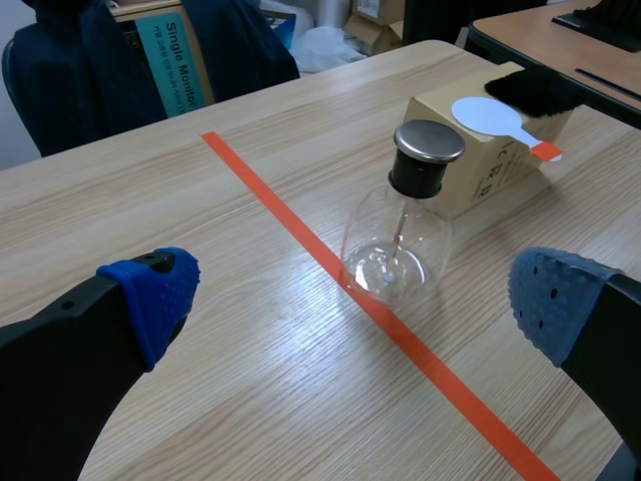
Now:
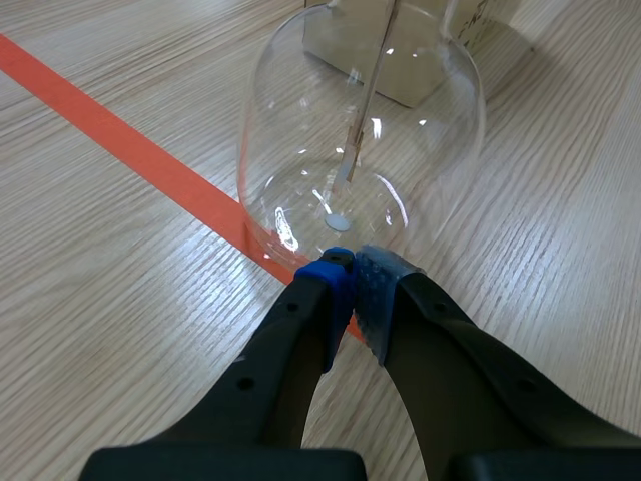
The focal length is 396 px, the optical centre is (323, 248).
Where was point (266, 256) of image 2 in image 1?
[348, 286]
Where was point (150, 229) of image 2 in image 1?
[297, 265]
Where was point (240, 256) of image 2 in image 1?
[336, 284]
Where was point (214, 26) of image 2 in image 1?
[344, 158]
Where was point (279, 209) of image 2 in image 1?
[359, 265]
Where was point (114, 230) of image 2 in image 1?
[281, 262]
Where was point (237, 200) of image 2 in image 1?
[339, 258]
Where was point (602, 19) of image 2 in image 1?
[620, 168]
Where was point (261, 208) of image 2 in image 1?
[350, 263]
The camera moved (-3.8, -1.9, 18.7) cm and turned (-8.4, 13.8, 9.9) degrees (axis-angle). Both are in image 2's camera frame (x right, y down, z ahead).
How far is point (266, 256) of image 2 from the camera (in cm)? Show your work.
Match in image 1: (348, 286)
Lens distortion: small
Corrected for the turn = (348, 286) rotated by (8.4, -13.8, -9.9) degrees = (253, 231)
Parallax in y = 231 - 256 = -25 px
Pixels from centre = 231 - 248 = -17 px
Depth = (focal length * move down - pixels from centre * move ahead) / parallax = (396 * (-1.9) - (-17) * 18.7) / (-25) = (-752.4 - (-317.9)) / (-25) = -434.5 / (-25) = 17.4 cm
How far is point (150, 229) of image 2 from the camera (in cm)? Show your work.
Match in image 1: (297, 265)
Lens distortion: small
Corrected for the turn = (297, 265) rotated by (8.4, -13.8, -9.9) degrees = (196, 219)
Parallax in x = 196 - 150 = 46 px
Pixels from centre = 196 - 323 = -127 px
Depth = (focal length * move right - pixels from centre * move ahead) / parallax = (396 * (-3.8) - (-127) * 18.7) / 46 = (-1504.8 - (-2374.9)) / 46 = 870.1 / 46 = 18.9 cm
